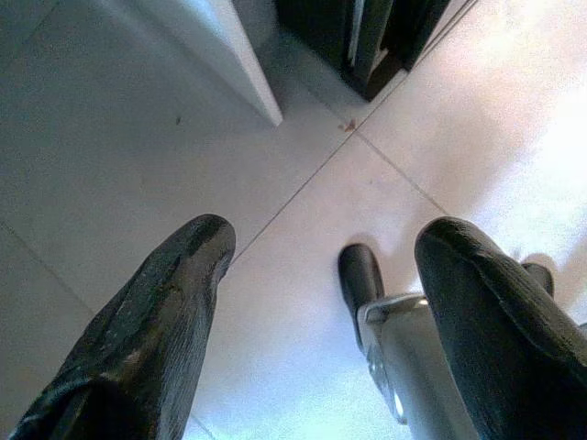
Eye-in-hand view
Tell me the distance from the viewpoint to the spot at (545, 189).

Around 24.3 in.

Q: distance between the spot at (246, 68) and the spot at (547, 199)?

Around 21.2 in.

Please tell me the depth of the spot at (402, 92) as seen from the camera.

Around 25.3 in.

